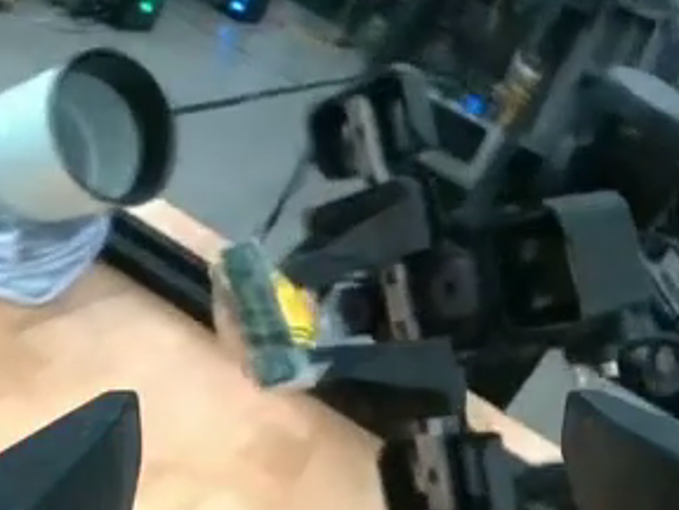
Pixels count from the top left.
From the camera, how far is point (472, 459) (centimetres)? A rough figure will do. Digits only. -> 30
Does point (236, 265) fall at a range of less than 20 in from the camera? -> yes
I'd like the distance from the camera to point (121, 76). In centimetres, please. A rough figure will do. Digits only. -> 55
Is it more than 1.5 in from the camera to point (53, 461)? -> yes
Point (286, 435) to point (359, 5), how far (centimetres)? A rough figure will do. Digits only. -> 577
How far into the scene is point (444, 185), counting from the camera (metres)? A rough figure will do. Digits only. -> 0.32
